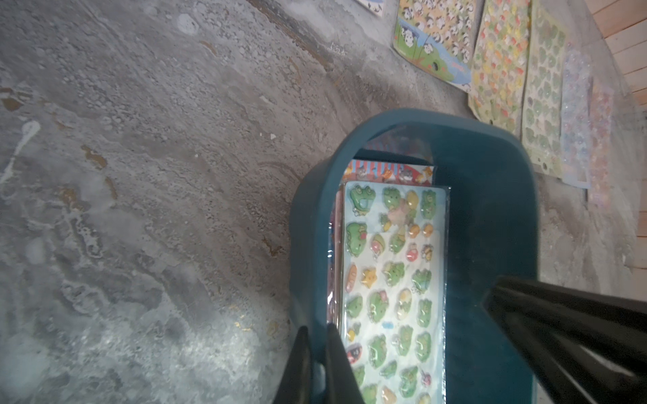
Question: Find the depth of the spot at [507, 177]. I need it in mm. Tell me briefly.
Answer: About 143mm from the camera.

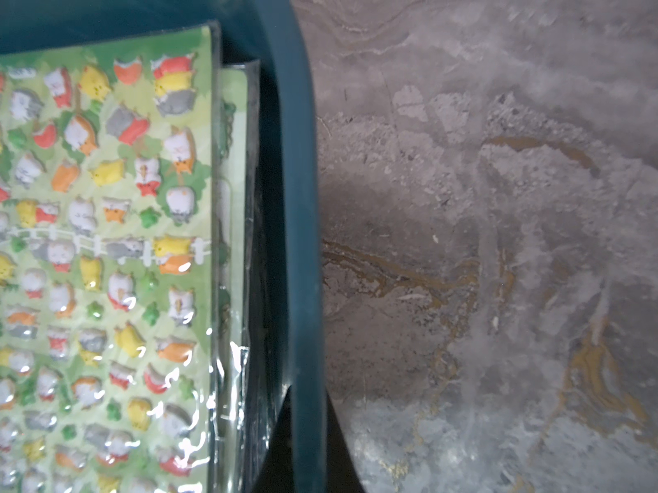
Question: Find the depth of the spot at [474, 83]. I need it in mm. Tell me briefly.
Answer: About 117mm from the camera.

